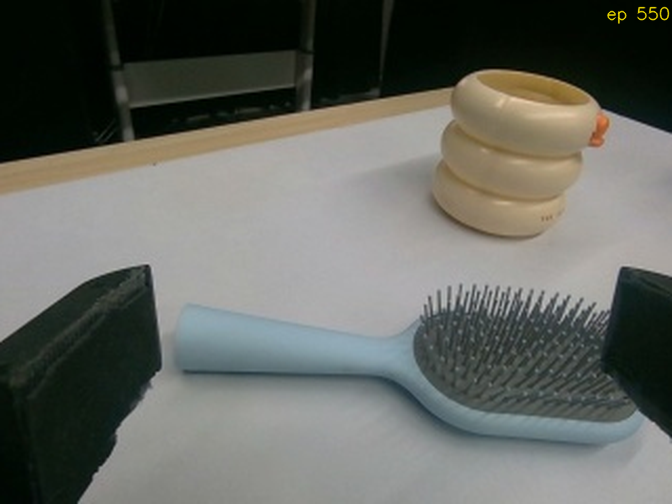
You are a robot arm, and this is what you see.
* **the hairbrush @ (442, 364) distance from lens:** 21 centimetres
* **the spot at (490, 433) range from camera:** 20 centimetres
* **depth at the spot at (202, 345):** 21 centimetres
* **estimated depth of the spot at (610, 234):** 37 centimetres
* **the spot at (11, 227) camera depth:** 29 centimetres
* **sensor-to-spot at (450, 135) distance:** 33 centimetres
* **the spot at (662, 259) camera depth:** 34 centimetres
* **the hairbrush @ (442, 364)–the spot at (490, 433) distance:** 4 centimetres
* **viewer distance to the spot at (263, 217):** 33 centimetres
